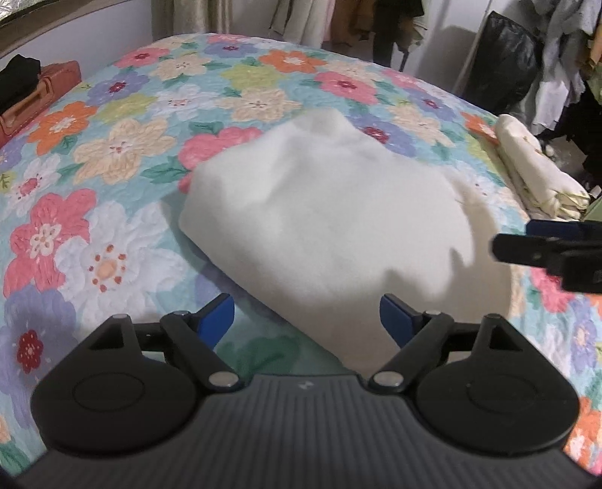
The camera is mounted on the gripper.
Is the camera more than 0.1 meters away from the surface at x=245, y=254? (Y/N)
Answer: Y
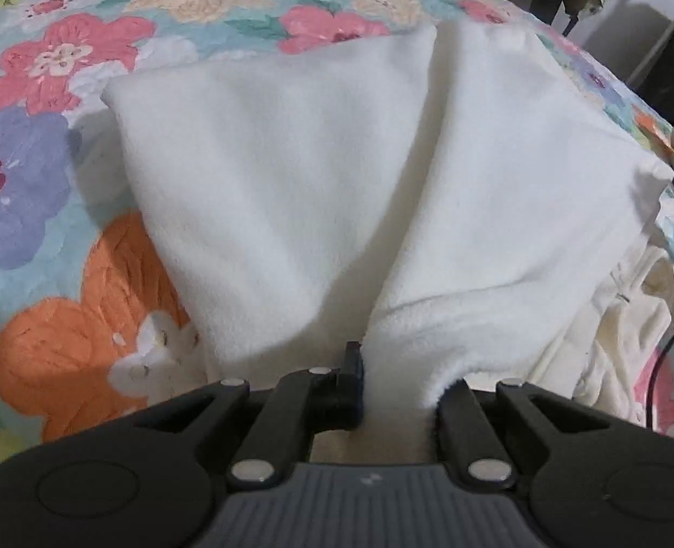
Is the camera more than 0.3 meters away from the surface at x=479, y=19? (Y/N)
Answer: Y
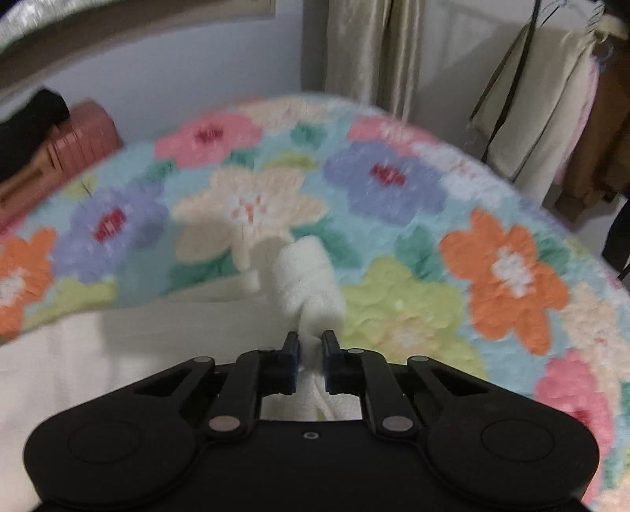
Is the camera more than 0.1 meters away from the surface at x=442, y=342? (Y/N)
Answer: Y
